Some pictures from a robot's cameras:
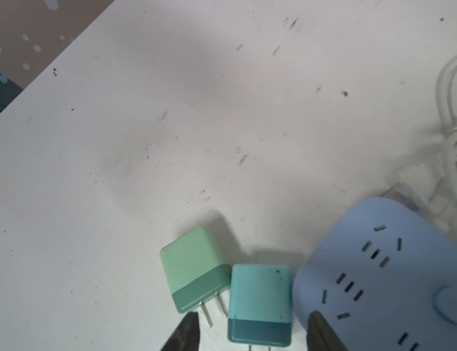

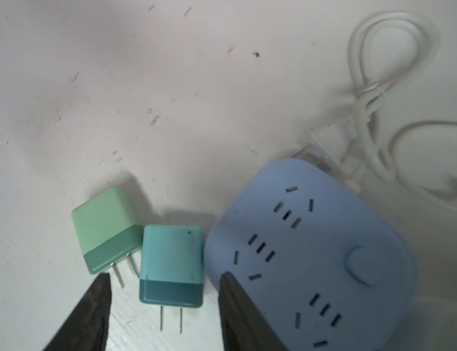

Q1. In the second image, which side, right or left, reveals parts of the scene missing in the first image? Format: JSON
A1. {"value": "right"}

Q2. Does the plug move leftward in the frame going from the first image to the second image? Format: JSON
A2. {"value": "yes"}

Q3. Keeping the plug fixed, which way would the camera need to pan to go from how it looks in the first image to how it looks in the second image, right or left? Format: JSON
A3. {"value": "right"}

